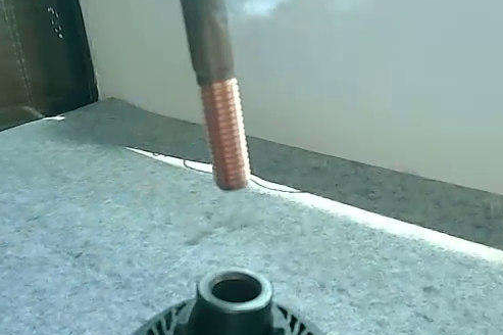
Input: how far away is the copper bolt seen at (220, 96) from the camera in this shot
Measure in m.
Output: The copper bolt seen at (220, 96) sits about 0.103 m away.
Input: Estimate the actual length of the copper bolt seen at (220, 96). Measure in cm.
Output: I'd guess 2.5 cm.
